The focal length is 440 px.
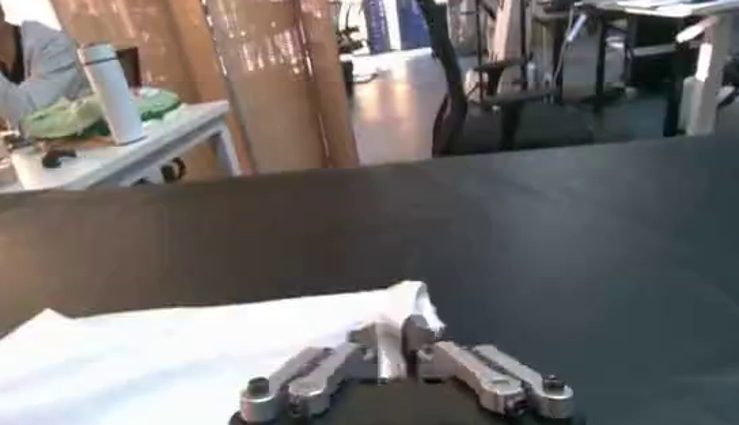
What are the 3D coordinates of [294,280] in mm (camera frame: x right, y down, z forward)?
(-59, 53, 348)

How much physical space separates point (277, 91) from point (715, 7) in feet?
6.011

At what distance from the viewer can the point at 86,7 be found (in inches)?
84.41

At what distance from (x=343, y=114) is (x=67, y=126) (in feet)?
4.645

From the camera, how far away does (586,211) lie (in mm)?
364

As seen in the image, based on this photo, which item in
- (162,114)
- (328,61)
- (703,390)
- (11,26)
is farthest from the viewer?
(328,61)

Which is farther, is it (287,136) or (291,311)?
(287,136)

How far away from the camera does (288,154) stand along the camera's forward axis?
96.93 inches

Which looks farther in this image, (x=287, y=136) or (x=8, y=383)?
(x=287, y=136)

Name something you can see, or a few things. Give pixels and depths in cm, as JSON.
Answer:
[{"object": "fabric", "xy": [178, 365], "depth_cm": 26.8}]

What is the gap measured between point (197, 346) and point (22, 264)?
0.323 meters

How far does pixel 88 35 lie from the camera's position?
2.166 m

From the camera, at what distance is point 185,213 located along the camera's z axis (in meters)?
0.517

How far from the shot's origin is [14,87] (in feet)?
4.550

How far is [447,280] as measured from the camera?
12.28 inches

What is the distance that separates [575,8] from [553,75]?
30.3 centimetres

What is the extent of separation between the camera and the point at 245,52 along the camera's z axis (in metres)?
2.185

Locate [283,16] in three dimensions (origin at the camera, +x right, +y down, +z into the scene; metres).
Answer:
(-0.447, -1.010, 2.327)
